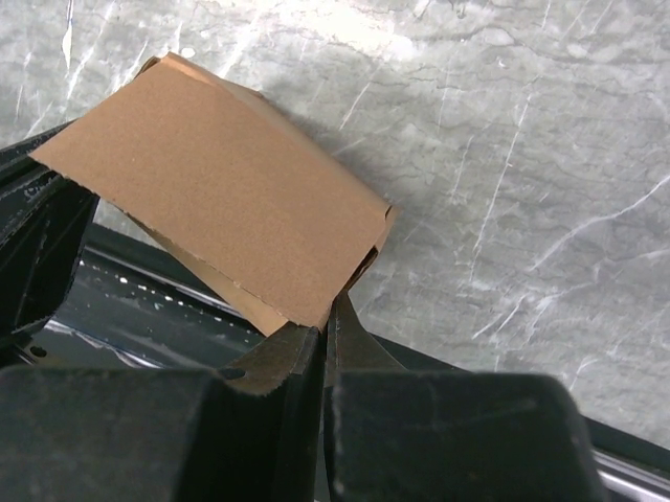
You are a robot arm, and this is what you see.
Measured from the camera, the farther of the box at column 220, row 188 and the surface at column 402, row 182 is the surface at column 402, row 182.
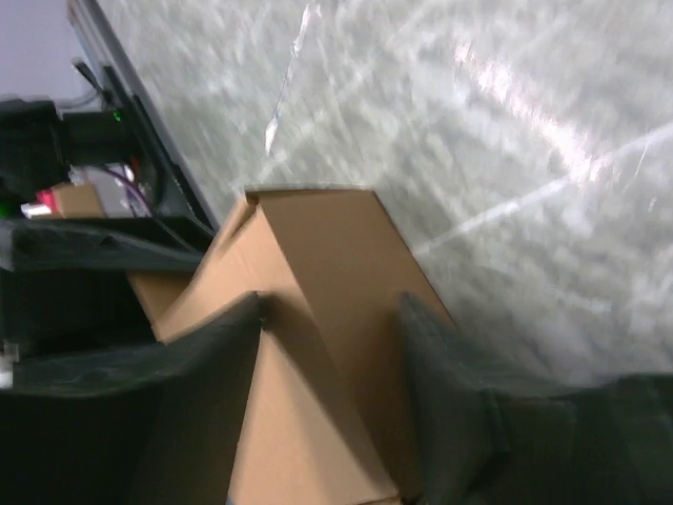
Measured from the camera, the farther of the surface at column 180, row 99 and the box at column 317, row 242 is the surface at column 180, row 99.
